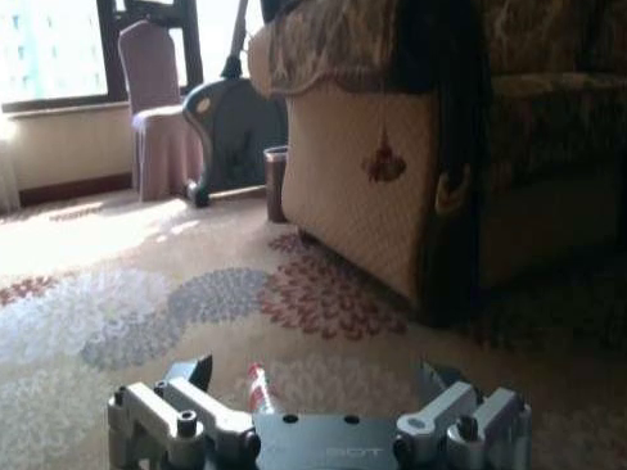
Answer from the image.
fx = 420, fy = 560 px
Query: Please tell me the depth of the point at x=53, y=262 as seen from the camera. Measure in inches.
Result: 66.2 in.
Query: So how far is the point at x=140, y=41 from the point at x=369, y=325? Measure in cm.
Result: 249.5 cm.
